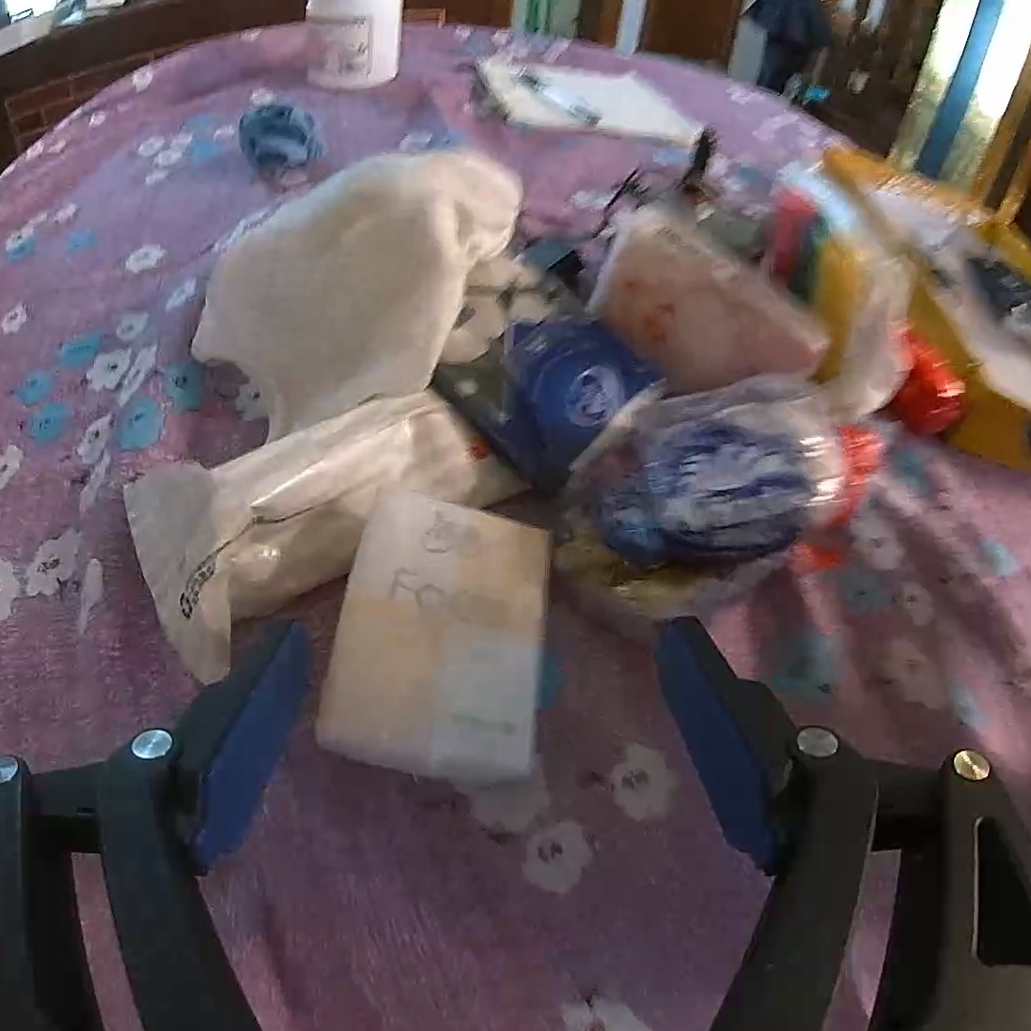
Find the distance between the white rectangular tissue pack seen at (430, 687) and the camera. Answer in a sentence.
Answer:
I'd estimate 12.1 centimeters.
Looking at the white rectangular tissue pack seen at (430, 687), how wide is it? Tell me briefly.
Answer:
About 4.8 centimeters, judging by the image.
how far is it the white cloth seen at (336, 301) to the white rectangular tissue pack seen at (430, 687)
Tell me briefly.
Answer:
Around 11.2 centimeters.
